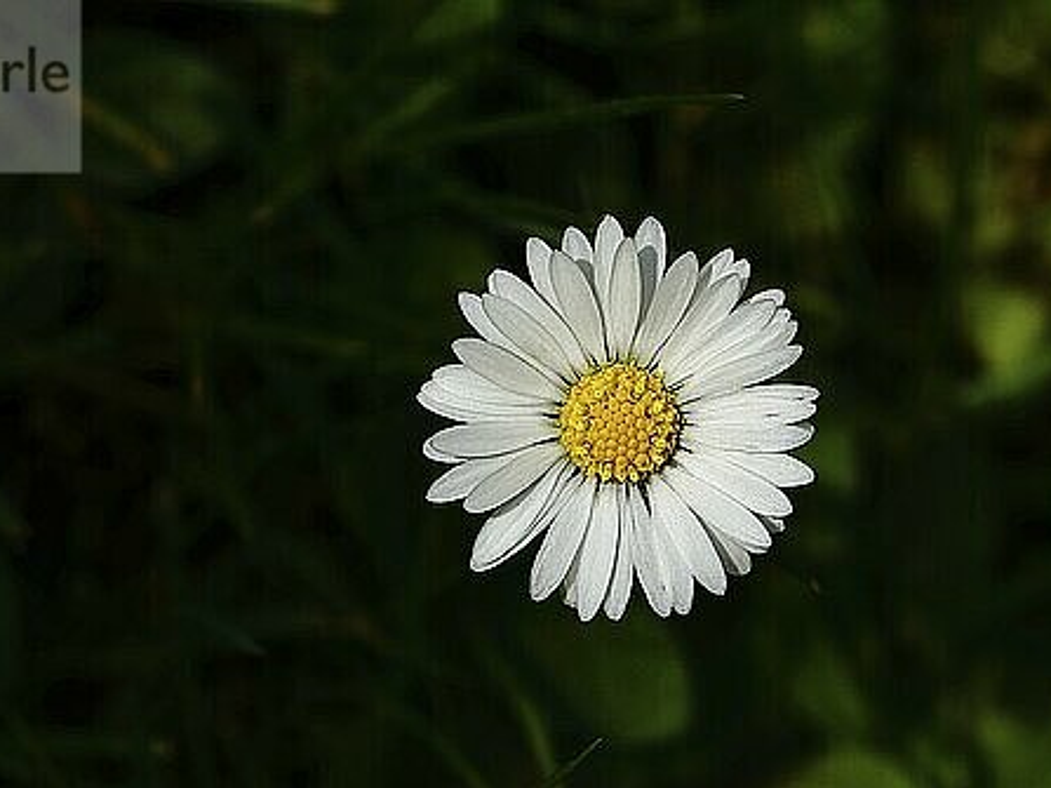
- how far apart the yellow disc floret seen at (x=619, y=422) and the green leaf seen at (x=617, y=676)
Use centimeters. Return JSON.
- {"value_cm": 4}
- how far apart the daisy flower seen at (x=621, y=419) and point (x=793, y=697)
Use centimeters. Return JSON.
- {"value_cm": 5}
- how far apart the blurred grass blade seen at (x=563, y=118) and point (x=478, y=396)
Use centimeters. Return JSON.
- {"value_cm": 2}
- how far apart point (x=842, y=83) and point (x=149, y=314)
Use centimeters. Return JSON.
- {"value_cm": 6}
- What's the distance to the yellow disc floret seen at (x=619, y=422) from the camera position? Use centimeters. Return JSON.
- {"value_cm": 17}
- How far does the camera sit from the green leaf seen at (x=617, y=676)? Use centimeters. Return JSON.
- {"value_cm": 20}
